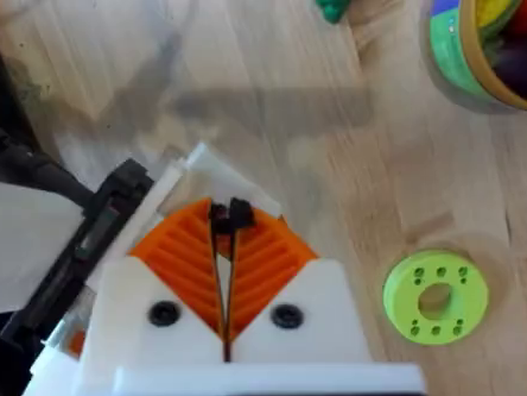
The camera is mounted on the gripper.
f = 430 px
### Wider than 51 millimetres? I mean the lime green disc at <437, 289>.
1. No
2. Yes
2

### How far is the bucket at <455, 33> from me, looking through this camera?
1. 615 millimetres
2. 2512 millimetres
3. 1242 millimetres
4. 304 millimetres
4

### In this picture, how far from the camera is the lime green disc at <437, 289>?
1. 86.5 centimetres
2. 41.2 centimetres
2

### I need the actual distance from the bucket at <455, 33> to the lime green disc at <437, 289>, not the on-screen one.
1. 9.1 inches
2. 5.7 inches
1

